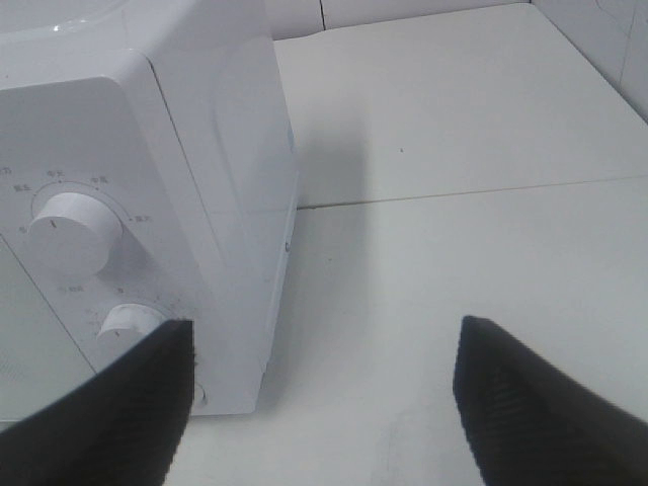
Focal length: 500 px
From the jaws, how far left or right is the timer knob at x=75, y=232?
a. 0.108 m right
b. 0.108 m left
b
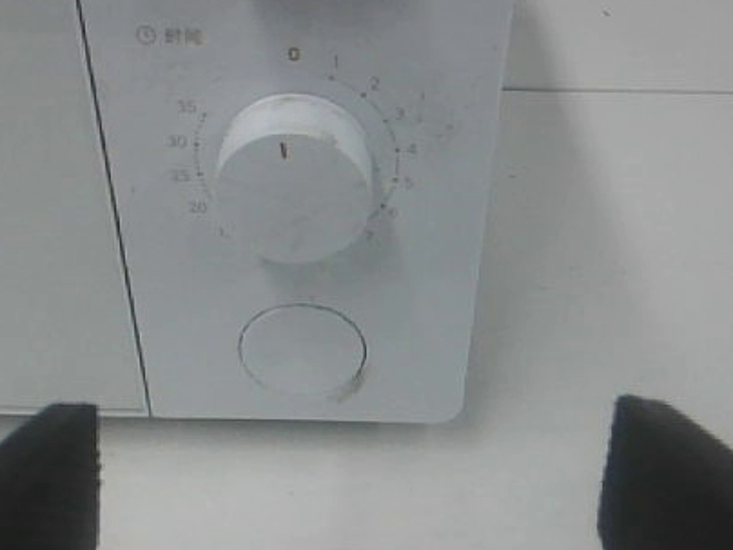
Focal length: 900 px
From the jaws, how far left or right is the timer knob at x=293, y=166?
0.011 m left.
